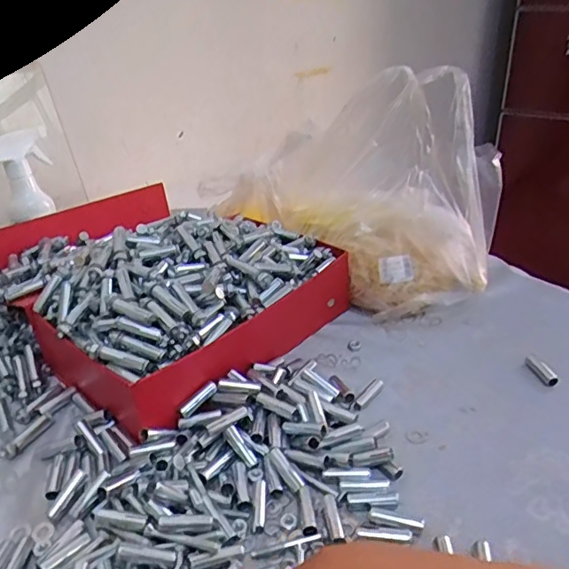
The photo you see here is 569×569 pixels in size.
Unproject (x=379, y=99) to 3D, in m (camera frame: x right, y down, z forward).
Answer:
(0.113, -0.220, 0.632)

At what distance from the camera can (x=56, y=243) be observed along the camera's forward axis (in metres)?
0.70

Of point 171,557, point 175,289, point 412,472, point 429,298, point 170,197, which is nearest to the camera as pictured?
point 171,557

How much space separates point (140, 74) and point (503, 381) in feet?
2.33

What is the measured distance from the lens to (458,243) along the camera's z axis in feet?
2.00

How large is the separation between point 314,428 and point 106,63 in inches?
25.98

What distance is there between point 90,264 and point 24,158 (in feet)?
0.87

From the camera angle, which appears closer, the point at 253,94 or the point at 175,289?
the point at 175,289

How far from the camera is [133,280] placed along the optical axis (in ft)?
1.72

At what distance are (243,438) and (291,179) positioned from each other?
1.234 ft

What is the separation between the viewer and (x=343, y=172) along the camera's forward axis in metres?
0.68

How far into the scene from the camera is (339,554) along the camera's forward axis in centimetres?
28.0

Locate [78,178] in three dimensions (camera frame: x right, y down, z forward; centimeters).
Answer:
(-31.6, -16.3, 81.6)

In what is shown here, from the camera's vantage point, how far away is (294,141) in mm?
669

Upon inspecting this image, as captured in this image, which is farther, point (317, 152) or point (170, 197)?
point (170, 197)

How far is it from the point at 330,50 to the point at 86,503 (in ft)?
3.76

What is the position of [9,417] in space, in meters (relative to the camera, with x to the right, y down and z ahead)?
(-0.260, 0.126, 0.503)

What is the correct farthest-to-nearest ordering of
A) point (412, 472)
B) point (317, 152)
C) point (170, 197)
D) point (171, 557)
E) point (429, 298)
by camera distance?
point (170, 197)
point (317, 152)
point (429, 298)
point (412, 472)
point (171, 557)

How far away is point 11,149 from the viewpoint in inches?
26.80

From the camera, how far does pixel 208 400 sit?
19.42 inches

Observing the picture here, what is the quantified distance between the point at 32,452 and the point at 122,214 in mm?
396

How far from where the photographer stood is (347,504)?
1.338ft

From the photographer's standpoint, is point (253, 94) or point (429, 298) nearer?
point (429, 298)
